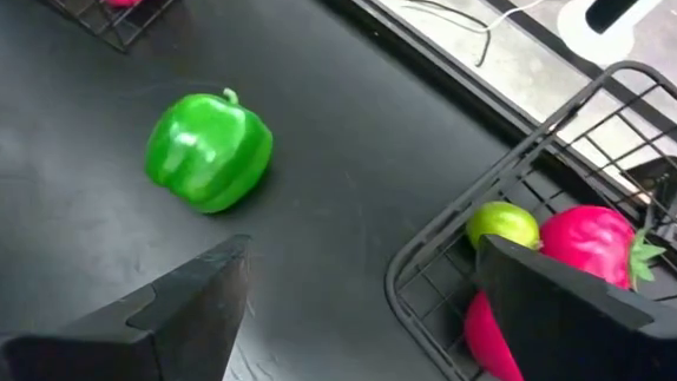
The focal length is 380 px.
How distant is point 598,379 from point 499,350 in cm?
21.1

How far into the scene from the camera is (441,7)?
1.537m

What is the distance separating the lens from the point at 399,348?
0.293 m

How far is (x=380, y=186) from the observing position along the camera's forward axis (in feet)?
1.107

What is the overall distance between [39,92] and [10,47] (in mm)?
61

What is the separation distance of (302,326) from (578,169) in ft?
0.903

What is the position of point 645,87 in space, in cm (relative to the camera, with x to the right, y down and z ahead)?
(115.4, -38.5, 142.4)

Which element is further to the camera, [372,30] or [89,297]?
[372,30]

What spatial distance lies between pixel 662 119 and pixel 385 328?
1622mm

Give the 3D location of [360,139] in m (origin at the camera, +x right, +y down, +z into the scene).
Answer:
(0.020, -0.046, 0.352)

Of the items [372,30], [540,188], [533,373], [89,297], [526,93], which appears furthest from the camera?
[526,93]

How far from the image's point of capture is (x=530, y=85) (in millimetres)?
1433

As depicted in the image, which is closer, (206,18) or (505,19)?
(206,18)

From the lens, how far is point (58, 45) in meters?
0.362

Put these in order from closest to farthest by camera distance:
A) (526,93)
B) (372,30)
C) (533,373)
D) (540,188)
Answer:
1. (533,373)
2. (540,188)
3. (372,30)
4. (526,93)

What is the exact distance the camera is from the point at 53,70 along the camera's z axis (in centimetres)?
35.3

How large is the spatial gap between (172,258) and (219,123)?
0.386ft

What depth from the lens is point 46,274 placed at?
293mm

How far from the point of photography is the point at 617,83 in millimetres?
1427

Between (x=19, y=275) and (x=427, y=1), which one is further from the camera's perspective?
(x=427, y=1)

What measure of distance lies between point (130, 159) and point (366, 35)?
25.3cm

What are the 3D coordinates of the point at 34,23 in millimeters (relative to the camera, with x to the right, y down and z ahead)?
(-295, -163, 369)

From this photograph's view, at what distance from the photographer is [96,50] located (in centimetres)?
36.3
